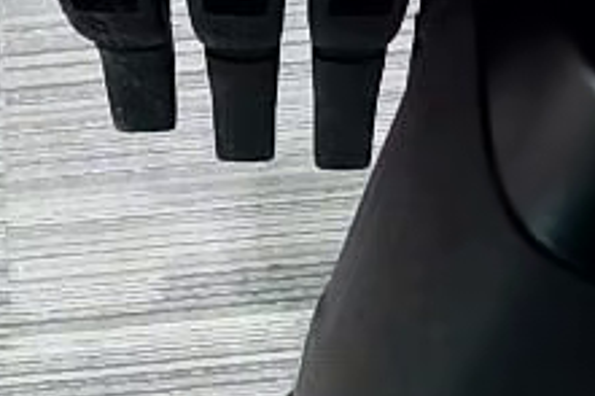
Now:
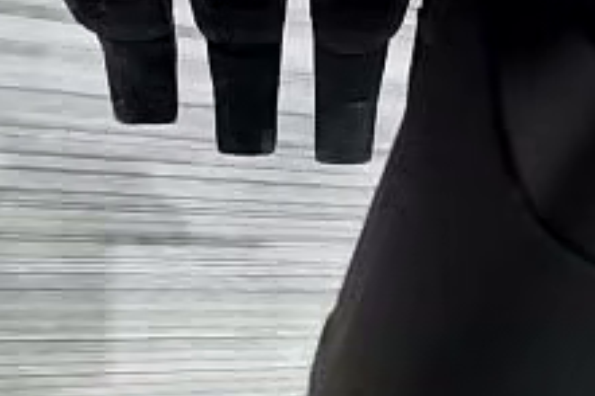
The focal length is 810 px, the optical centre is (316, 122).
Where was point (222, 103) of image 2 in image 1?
on the gripper
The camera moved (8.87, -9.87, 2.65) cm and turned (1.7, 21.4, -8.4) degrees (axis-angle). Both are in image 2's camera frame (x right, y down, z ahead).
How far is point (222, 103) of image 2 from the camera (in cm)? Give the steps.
In image 1: it moves with the camera, so can't triangulate
Depth by eye ≈ 17.2 cm
